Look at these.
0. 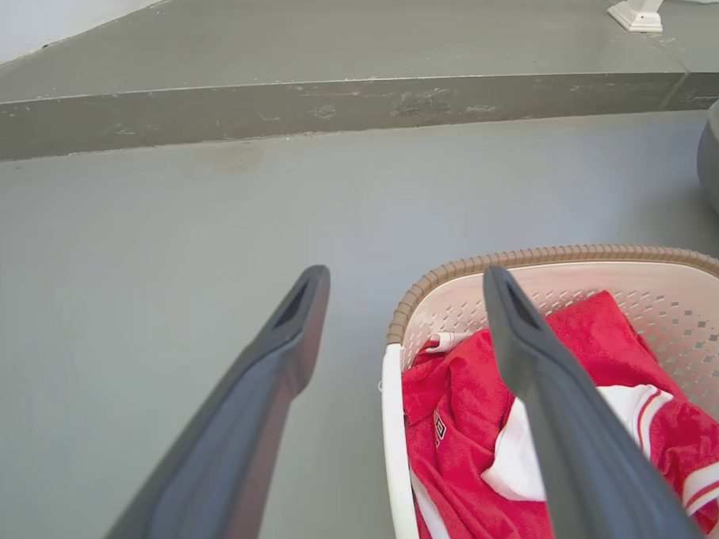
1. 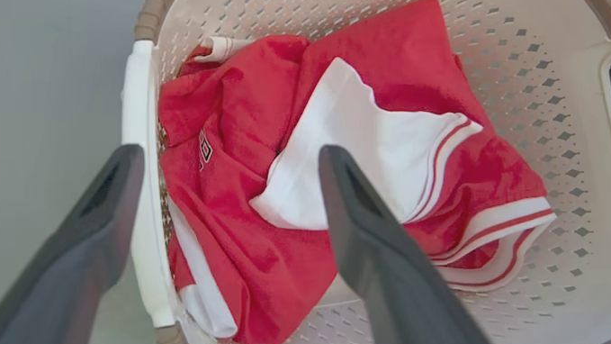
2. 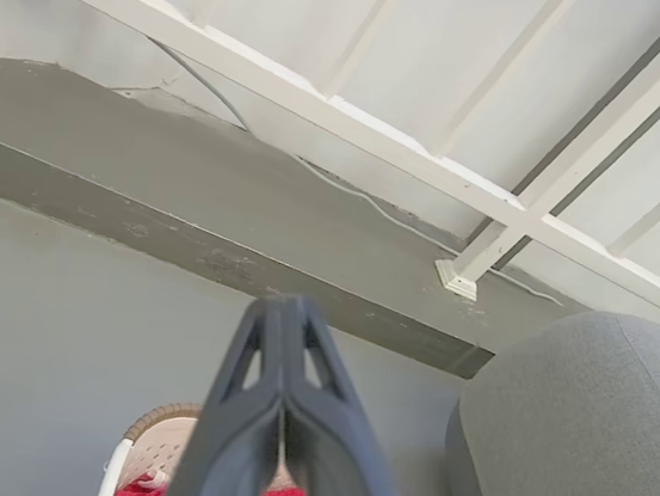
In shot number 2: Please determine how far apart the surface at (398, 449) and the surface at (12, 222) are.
0.583 m
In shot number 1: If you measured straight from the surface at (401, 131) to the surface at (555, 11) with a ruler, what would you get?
0.116 m
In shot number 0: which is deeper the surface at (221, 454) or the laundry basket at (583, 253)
the laundry basket at (583, 253)
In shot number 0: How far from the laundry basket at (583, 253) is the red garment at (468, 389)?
0.137 m
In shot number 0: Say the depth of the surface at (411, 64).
0.507 m
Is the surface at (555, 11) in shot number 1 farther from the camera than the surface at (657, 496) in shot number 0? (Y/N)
Y
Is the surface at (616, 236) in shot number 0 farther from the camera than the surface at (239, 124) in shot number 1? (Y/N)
Y
